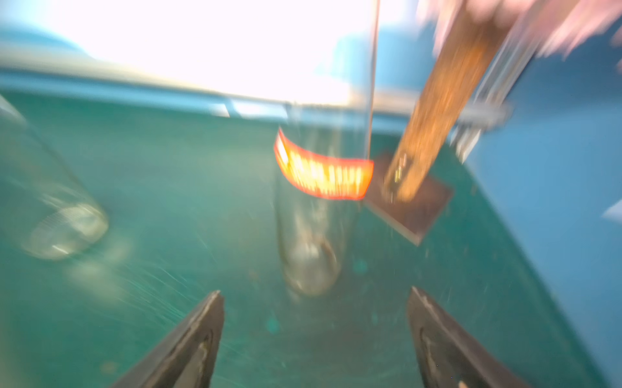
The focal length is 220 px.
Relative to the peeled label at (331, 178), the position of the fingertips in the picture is lower.
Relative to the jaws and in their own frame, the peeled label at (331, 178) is 1.3 cm to the right, 2.0 cm up and 7.9 cm forward.
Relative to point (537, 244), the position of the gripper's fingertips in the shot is lower.
